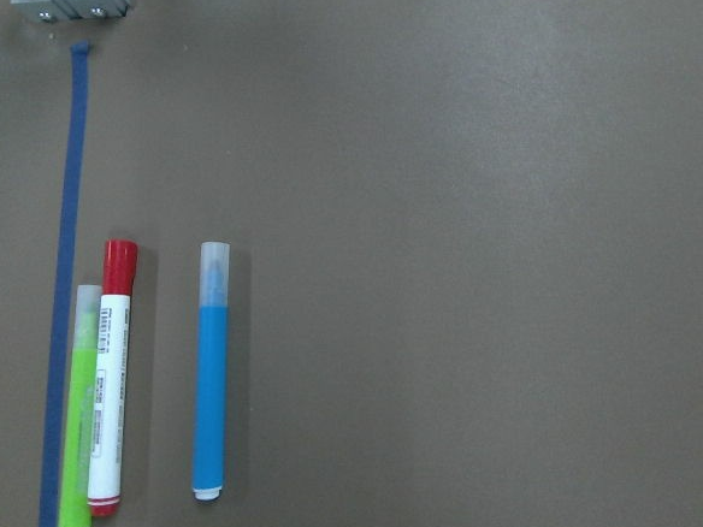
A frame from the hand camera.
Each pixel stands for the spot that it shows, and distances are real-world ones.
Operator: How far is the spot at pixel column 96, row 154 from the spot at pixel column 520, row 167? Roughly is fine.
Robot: Taking depth into account, the spot at pixel column 96, row 154 and the spot at pixel column 520, row 167 are 0.25 meters apart.
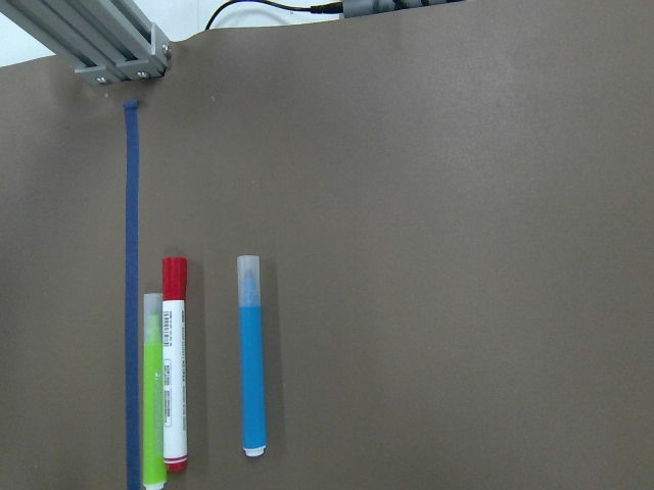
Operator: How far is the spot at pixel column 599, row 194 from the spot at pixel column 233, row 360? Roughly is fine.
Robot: Taking depth into account, the spot at pixel column 599, row 194 and the spot at pixel column 233, row 360 are 0.27 meters apart.
